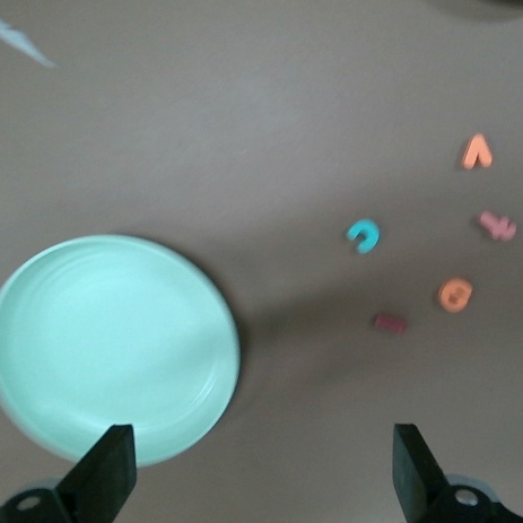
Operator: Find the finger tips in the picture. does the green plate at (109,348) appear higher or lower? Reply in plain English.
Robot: In the picture, the green plate at (109,348) appears higher than the finger tips.
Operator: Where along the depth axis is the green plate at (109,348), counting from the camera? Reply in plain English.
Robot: Estimated at 0.367 m.
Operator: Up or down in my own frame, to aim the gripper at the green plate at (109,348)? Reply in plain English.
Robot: It's down.
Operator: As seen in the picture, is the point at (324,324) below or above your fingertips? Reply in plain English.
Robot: In the picture, the point at (324,324) is above the fingertips.
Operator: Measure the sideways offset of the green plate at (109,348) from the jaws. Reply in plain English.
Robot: 0.144 m left.
